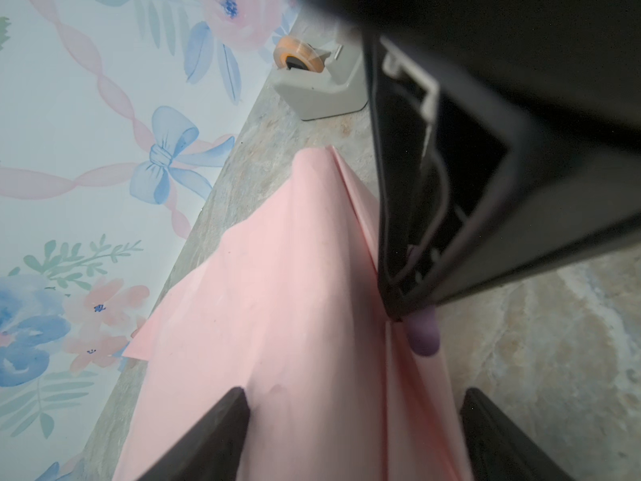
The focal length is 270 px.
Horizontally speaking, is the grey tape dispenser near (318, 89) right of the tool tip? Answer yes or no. No
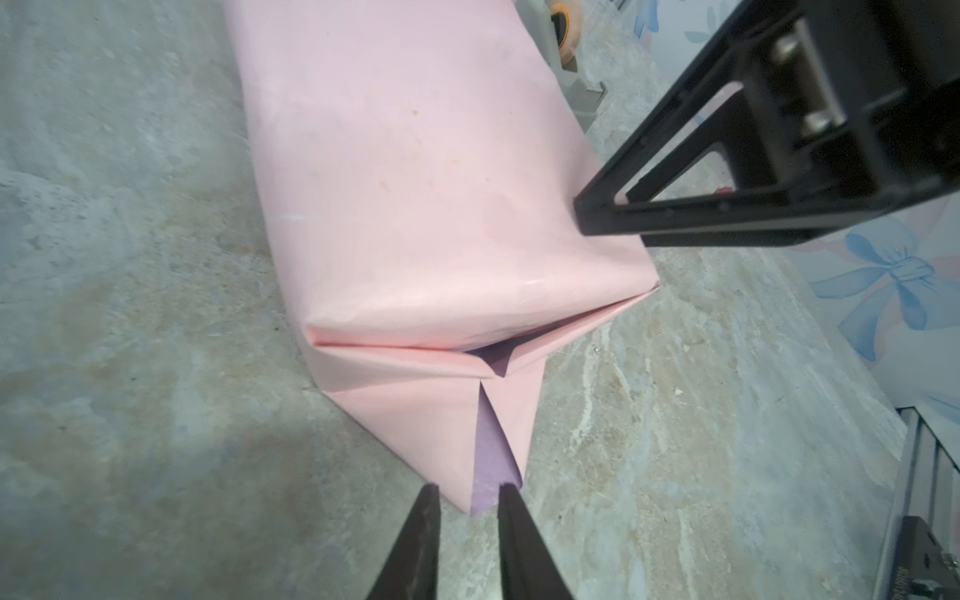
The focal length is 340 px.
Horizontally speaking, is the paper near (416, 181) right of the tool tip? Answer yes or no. No
